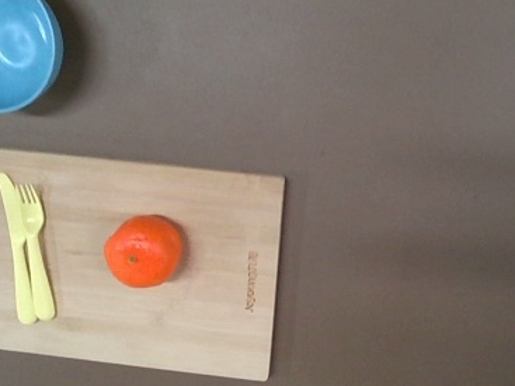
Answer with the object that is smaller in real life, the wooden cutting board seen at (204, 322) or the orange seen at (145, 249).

The orange.

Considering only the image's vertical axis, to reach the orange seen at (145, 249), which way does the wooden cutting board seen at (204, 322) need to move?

Up.

